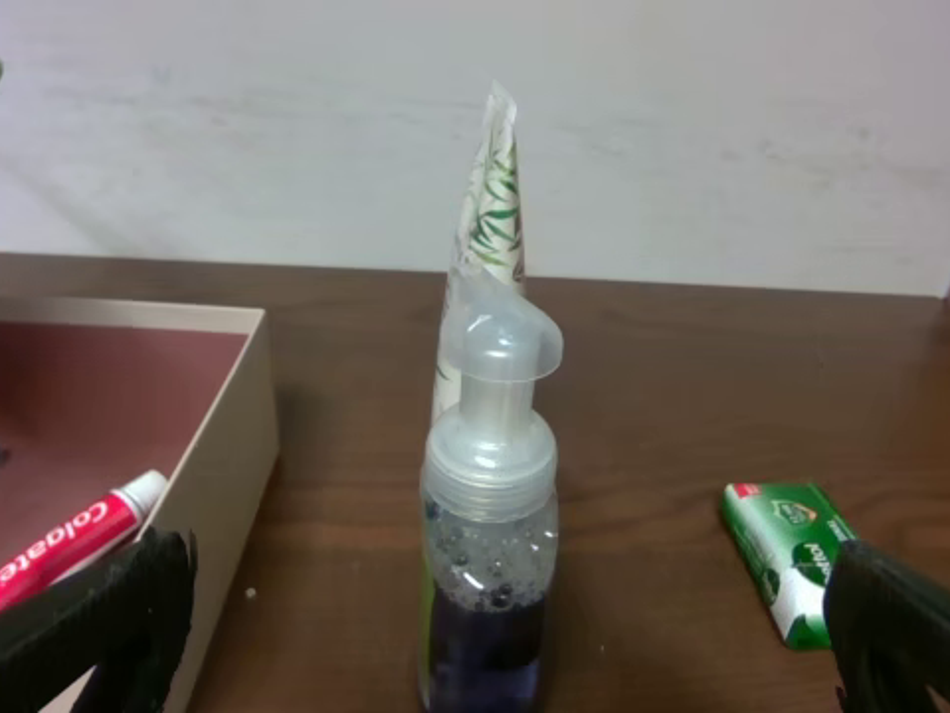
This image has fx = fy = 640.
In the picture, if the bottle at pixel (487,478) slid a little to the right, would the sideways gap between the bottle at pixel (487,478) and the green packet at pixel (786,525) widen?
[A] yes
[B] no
B
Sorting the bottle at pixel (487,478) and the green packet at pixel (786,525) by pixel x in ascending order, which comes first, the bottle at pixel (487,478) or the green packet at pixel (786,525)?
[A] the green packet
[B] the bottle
B
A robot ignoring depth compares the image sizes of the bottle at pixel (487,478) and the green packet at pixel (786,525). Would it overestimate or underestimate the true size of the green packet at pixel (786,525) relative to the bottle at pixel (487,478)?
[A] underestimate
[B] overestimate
A
